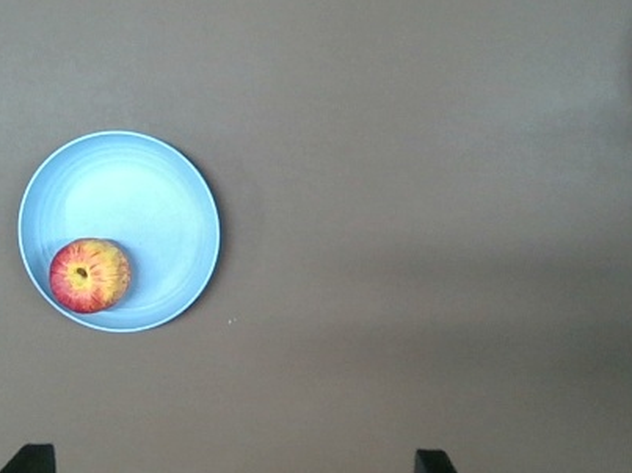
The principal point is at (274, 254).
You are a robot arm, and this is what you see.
Prompt: Give three numbers, x, y, z, in centimetres: the position of the small red-and-yellow apple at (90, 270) relative to the camera, with axes x right, y down, z forward.
Response: (-17.2, 1.5, 56.7)

